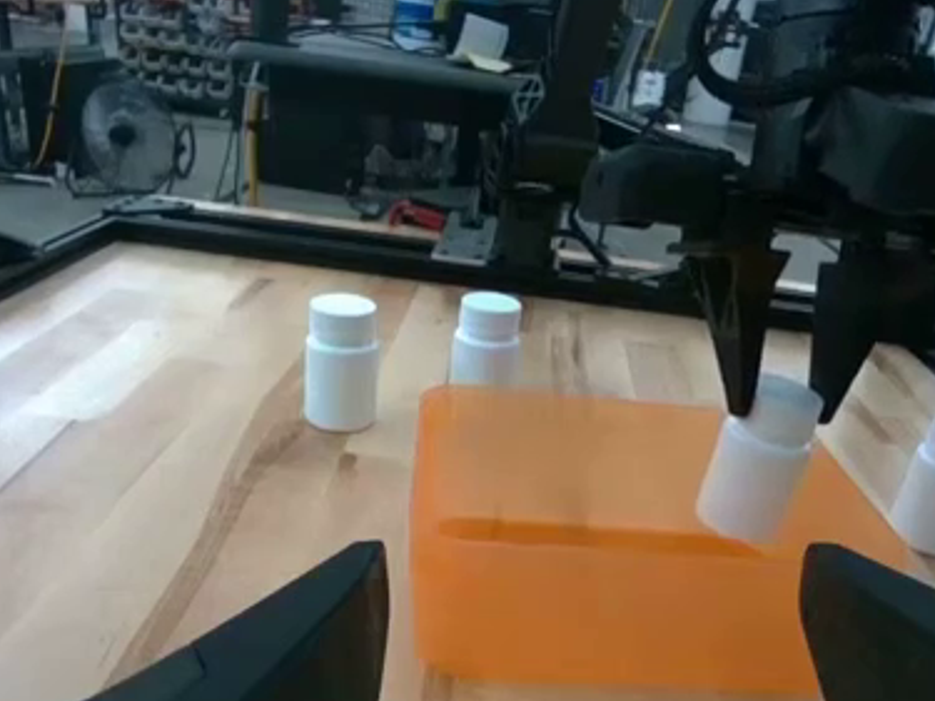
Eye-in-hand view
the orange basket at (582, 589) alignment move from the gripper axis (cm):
1 right; 9 down
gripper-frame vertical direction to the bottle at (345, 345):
down
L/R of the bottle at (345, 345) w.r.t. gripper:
left
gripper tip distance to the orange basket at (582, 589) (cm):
18
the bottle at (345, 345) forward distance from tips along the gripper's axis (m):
0.32
